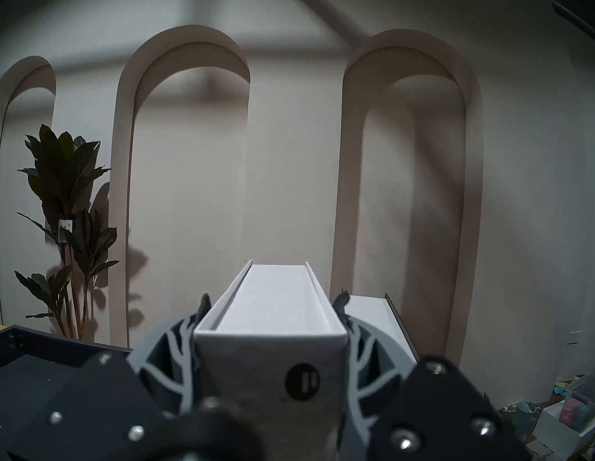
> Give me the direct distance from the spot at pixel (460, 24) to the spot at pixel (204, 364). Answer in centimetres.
206.6
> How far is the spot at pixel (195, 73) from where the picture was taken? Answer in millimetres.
1599
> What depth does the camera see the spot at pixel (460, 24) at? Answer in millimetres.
1405
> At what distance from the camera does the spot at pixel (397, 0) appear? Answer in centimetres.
140.0
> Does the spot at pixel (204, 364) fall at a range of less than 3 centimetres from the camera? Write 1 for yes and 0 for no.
0
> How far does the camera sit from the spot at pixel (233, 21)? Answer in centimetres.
140.0
